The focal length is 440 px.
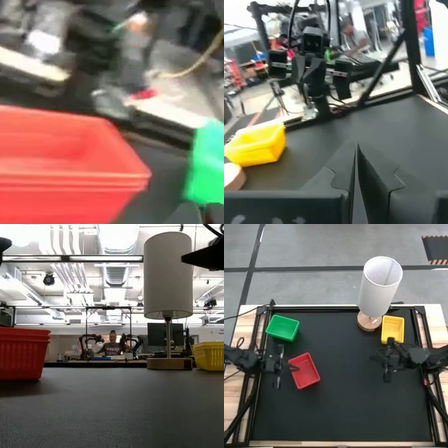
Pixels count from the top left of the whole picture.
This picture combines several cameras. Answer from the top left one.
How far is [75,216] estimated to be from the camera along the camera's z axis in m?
0.408

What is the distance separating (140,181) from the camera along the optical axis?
0.418 metres

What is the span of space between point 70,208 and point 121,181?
0.171ft

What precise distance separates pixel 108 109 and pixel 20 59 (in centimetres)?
17.9

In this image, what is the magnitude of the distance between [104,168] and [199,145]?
17.0cm

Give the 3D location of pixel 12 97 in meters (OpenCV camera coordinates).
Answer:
(-0.138, -0.019, 0.651)

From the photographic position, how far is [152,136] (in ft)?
2.274

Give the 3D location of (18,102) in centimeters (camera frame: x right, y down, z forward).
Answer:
(-12.9, -1.2, 64.2)

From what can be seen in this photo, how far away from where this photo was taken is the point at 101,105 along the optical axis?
26.52 inches

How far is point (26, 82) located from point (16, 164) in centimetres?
21.8

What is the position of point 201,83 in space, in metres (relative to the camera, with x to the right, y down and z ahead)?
(0.934, -0.290, 4.502)

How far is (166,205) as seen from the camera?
0.524 metres

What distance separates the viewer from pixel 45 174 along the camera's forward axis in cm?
36.5

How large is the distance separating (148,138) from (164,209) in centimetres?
19.0

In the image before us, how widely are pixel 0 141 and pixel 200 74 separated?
14.347ft

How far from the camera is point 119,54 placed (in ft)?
2.113

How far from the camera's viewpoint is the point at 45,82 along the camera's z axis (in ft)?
2.266

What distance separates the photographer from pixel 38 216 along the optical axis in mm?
391
